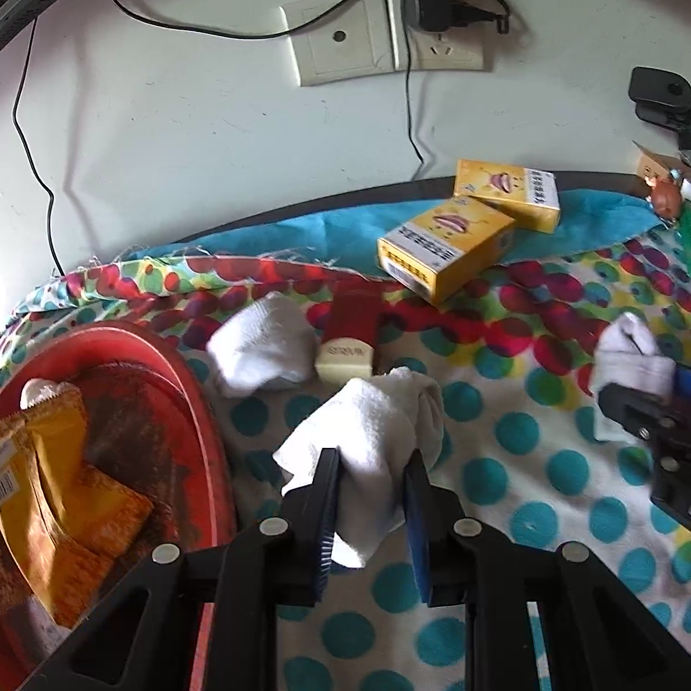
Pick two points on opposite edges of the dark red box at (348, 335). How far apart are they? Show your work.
True size ≈ 2.9 cm
Opposite edges: (324, 331), (376, 340)
Size in the image = sqrt((376 - 324)^2 + (340 - 331)^2) = 53 px
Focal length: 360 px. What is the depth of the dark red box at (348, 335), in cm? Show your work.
Depth = focal length * true size / size in the image = 360 * 2.9 / 53 = 19.7 cm
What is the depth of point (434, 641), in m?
0.12
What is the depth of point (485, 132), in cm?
29.6
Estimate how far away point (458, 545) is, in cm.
6.9
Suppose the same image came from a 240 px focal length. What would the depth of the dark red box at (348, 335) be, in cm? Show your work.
Depth = focal length * true size / size in the image = 240 * 2.9 / 53 = 13.1 cm
